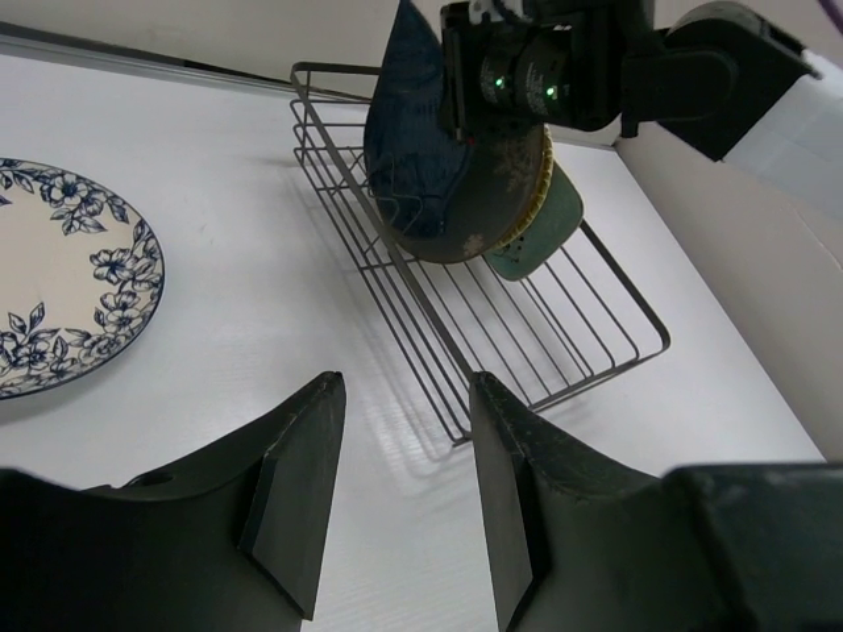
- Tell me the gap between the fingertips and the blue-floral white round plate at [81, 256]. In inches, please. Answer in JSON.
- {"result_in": 15.1}
